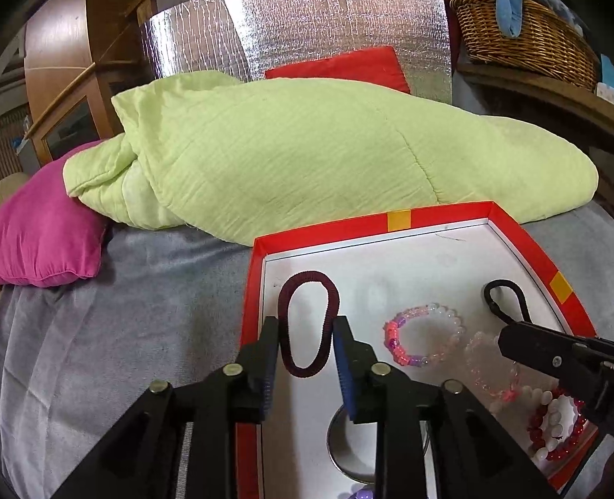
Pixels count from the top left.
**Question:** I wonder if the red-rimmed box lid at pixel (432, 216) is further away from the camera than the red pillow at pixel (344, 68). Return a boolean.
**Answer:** false

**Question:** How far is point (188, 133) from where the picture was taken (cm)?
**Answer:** approximately 20 cm

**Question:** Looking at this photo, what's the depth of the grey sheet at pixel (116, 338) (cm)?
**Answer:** approximately 20 cm

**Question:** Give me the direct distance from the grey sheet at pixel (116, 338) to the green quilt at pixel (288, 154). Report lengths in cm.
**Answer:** approximately 27 cm

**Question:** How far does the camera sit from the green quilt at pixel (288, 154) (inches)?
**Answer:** approximately 8 in

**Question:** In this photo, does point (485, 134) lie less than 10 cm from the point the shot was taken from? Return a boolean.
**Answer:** false

